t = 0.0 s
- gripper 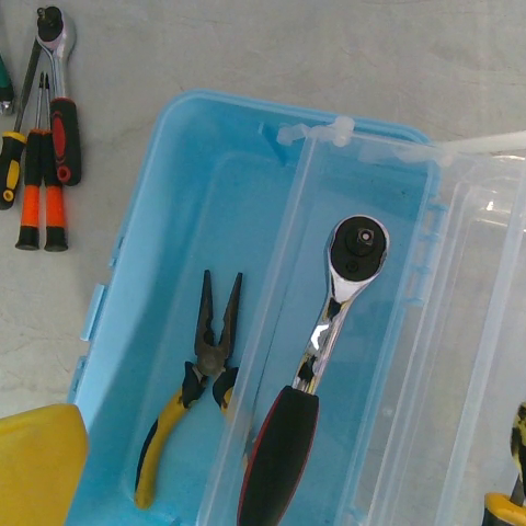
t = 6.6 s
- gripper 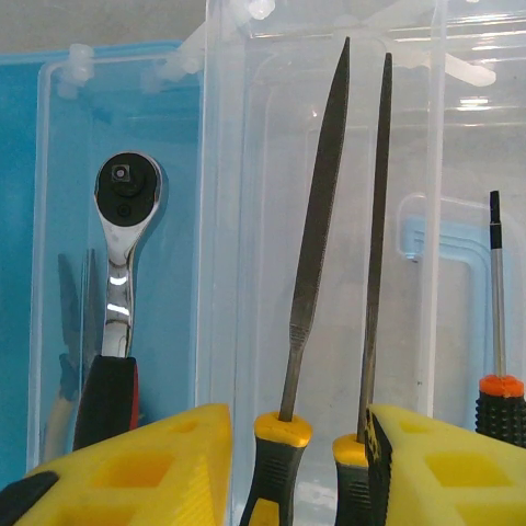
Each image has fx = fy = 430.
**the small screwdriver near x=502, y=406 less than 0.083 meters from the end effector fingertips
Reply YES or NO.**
YES

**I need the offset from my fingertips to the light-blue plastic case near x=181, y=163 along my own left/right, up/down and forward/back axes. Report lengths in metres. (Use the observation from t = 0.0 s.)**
left: 0.07 / up: 0.01 / forward: 0.20

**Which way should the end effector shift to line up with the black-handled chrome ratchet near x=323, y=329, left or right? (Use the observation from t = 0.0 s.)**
right

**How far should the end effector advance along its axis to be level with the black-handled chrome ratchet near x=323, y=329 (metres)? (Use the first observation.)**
0.09

